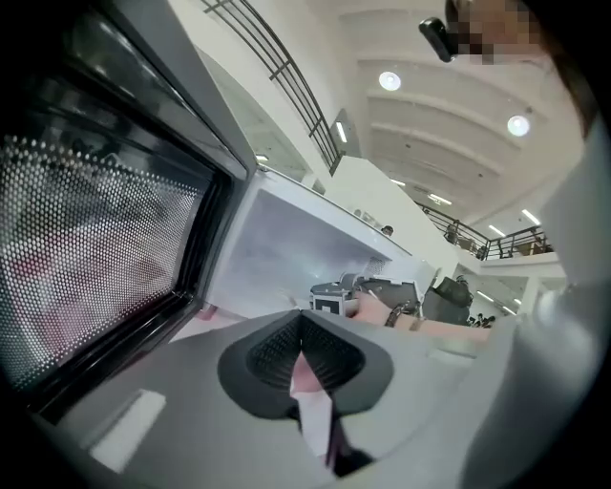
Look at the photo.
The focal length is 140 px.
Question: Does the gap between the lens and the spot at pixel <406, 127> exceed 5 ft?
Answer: yep

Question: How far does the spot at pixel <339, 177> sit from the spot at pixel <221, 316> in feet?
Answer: about 11.0 ft

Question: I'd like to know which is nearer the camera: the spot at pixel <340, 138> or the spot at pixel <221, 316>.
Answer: the spot at pixel <221, 316>

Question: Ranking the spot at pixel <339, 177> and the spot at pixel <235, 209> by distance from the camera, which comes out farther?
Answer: the spot at pixel <339, 177>

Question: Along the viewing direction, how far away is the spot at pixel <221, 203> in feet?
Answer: about 0.5 ft

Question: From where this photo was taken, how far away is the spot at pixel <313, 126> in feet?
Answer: about 7.9 ft

